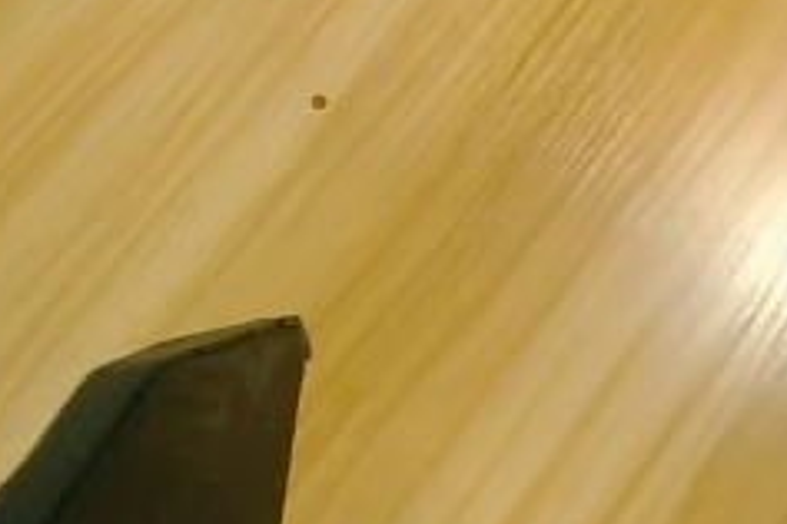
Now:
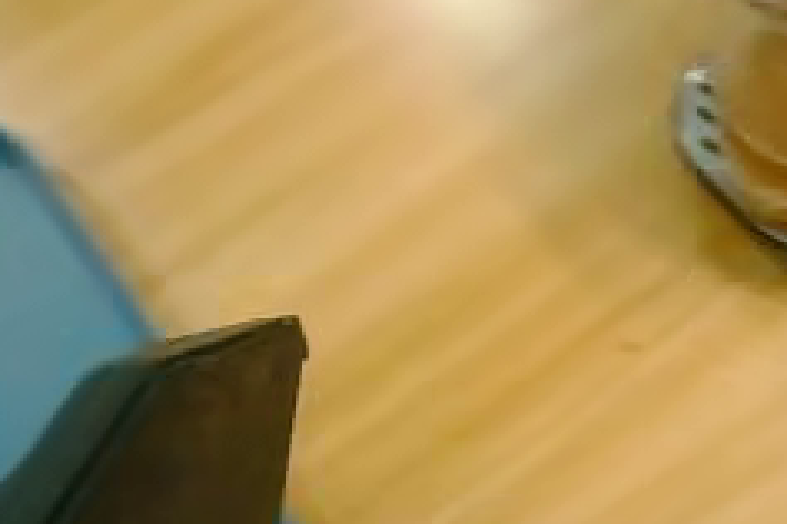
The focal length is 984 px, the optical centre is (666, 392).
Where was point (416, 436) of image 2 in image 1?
out of view
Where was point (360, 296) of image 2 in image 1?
out of view
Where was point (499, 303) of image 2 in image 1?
out of view
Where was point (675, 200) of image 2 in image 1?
out of view
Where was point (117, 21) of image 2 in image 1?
out of view
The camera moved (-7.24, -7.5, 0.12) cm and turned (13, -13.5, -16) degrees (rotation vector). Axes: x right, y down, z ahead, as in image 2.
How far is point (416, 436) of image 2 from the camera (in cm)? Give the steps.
Match in image 1: out of view, so can't triangulate
Depth ≈ 29.0 cm
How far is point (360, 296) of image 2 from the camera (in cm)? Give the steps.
Match in image 1: out of view, so can't triangulate
Depth ≈ 30.6 cm
